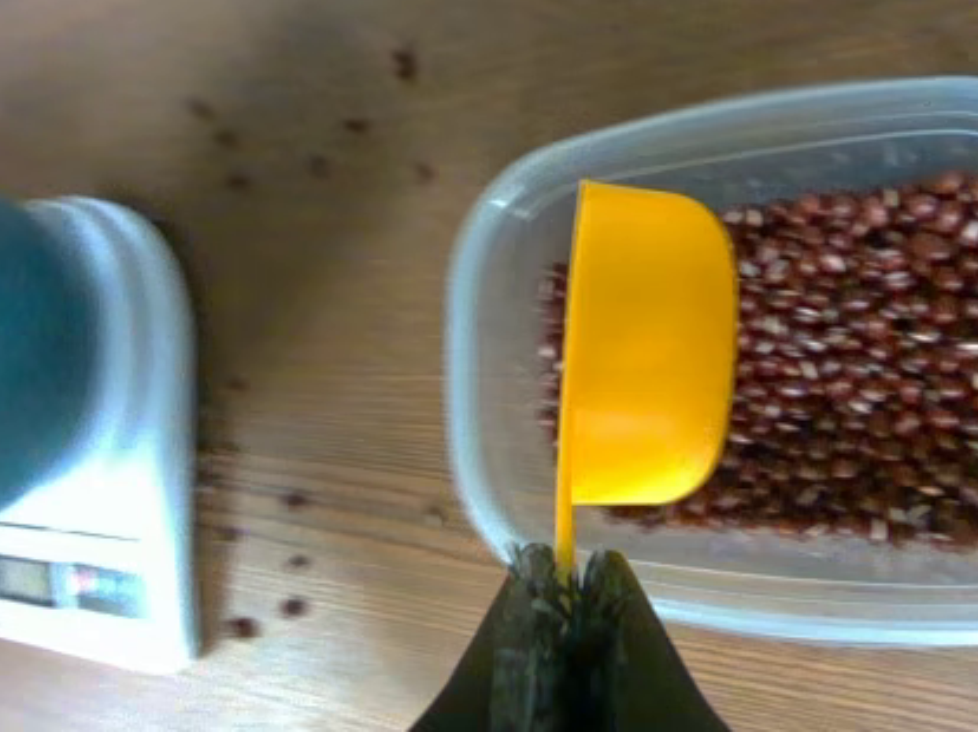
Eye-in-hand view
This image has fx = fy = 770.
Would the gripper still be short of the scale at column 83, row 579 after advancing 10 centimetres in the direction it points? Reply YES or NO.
YES
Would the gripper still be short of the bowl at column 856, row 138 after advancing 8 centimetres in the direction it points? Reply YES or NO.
YES
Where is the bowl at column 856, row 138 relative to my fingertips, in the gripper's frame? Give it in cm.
right 6.2 centimetres, up 3.3 centimetres, forward 10.4 centimetres
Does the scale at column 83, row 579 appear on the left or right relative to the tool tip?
left
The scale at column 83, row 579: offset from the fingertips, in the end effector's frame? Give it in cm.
left 24.1 centimetres, down 20.0 centimetres, forward 20.3 centimetres
